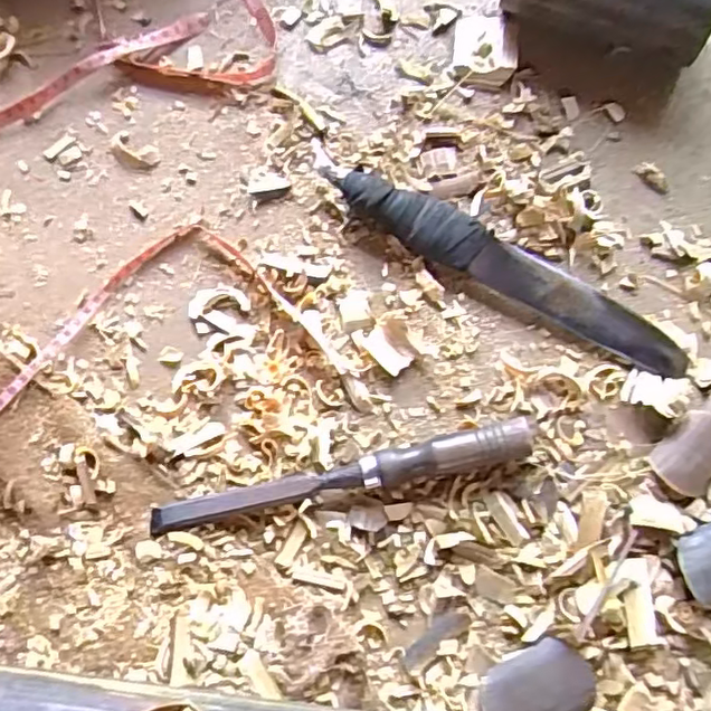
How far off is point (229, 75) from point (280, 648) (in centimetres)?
39.4

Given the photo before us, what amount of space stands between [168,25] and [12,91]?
0.400 ft

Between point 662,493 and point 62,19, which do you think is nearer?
point 662,493

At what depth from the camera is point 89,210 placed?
0.473 meters

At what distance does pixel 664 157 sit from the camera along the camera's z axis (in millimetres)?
481

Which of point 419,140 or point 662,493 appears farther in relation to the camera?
point 419,140

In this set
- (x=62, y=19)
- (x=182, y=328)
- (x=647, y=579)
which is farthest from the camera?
(x=62, y=19)

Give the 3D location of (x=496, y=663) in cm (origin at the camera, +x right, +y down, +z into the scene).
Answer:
(8.6, 18.7, 40.8)

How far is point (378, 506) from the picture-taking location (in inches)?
16.84

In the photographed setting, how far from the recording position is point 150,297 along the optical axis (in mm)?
463

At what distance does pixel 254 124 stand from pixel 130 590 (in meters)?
0.327

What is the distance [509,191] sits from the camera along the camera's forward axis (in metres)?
0.471

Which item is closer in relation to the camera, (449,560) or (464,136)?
(449,560)

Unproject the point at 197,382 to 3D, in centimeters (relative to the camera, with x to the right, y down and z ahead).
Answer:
(-10.5, 1.8, 44.5)

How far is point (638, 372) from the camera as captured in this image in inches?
17.54

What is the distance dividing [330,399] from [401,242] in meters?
0.118

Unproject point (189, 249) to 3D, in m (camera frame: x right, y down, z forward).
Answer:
(-0.116, -0.074, 0.467)

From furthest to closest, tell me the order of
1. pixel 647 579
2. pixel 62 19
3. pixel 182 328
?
pixel 62 19, pixel 182 328, pixel 647 579

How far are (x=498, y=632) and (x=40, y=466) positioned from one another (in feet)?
1.004

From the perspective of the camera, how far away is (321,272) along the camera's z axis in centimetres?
46.1

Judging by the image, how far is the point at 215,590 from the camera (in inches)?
16.23

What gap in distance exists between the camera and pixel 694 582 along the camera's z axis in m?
0.409

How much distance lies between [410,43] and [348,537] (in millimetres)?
359
